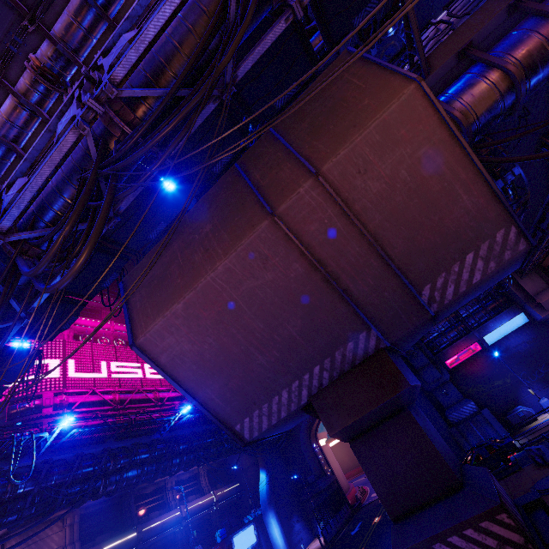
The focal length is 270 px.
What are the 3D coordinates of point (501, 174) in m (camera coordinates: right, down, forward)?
(9.36, -4.12, 11.32)

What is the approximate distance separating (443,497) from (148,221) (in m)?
15.8

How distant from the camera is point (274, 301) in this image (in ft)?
25.0

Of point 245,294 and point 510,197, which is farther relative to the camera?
point 510,197

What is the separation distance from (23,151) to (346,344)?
13.1 meters

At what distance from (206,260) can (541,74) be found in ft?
33.3

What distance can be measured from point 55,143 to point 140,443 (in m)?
19.2

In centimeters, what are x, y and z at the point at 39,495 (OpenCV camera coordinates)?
(-1245, 1172, 1457)

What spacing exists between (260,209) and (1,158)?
911 centimetres

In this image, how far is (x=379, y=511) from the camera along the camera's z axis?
27.5m

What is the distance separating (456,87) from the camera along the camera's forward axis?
7.61m

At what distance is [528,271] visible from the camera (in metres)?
24.7

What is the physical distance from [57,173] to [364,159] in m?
8.30

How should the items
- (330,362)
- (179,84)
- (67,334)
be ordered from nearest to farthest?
(179,84) < (330,362) < (67,334)

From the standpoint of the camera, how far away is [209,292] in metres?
7.66

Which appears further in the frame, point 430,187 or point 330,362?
point 330,362

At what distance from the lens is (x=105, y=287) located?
16578 millimetres

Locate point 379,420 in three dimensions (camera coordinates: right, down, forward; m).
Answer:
(2.90, 4.03, 7.57)

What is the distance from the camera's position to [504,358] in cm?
2883

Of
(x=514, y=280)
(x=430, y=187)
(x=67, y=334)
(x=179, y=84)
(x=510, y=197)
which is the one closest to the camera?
(x=179, y=84)

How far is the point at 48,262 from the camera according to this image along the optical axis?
6727mm

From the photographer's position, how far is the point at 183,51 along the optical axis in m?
6.54

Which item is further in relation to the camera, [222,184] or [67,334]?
[67,334]
